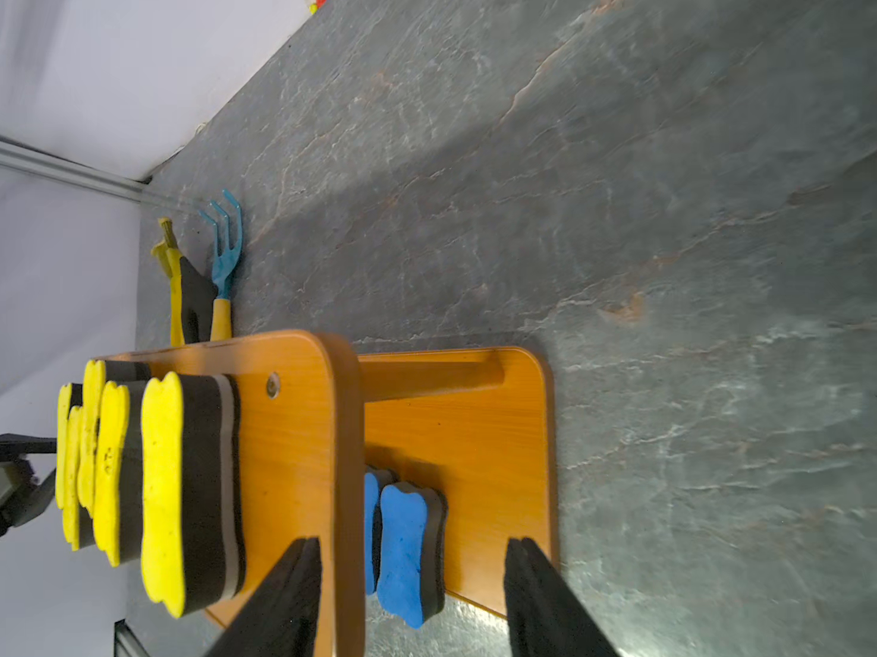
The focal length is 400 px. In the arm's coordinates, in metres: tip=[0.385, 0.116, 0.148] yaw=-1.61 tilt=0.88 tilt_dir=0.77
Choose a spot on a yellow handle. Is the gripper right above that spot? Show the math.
Yellow handle: at (221, 308)
Going straight down, the gripper lands at: (593, 471)
Error right in the image ~ -0.391 m
Error up in the image ~ 0.115 m
Image right, in the arm's axes = (cos(yaw), sin(yaw)) = (cos(-1.61), sin(-1.61)) = (-0.039, -0.999)
Image up, in the arm's axes = (-sin(yaw), cos(yaw)) = (0.999, -0.039)
Move = error right * image right + error up * image up = -0.391 * (-0.039, -0.999) + 0.115 * (0.999, -0.039) = (0.130, 0.386) m
Target = tip + move = (0.385, 0.116) + (0.130, 0.386) = (0.515, 0.502) m
Length of the move = sqrt(0.130**2 + 0.386**2) = 0.407 m
Lined up (within 0.02 m)? 0.407 >= 0.02, so no
